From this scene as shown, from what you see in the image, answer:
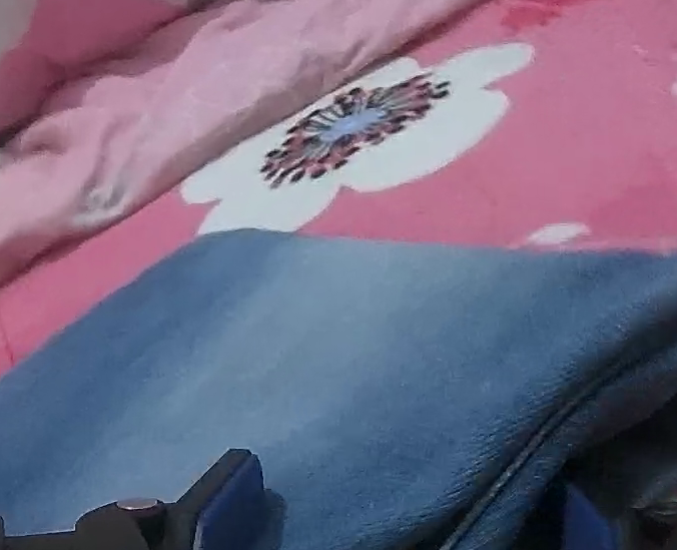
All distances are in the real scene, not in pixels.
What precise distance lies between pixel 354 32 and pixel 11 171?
0.996 feet

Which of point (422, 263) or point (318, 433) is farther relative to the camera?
point (422, 263)

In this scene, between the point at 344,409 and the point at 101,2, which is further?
the point at 101,2

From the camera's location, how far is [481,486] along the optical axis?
134mm

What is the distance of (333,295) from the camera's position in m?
0.220

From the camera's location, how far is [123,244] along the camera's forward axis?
1.596 feet

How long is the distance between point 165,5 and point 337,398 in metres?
0.610

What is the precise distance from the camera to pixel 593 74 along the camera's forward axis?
37.4 cm

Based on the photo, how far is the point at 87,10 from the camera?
65.3cm

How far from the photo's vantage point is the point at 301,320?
0.214m

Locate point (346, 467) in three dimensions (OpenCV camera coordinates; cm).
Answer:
(0.1, 4.0, 15.3)

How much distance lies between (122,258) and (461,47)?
28.0cm

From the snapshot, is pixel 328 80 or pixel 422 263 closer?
pixel 422 263

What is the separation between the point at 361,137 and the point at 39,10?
378 millimetres

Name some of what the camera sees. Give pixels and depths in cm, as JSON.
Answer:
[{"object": "folded blue garment", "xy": [351, 361], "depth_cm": 19.0}]

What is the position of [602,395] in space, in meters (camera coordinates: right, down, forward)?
(0.050, 0.023, 0.137)

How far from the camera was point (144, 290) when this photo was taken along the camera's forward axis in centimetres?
28.2

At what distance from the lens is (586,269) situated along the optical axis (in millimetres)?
182
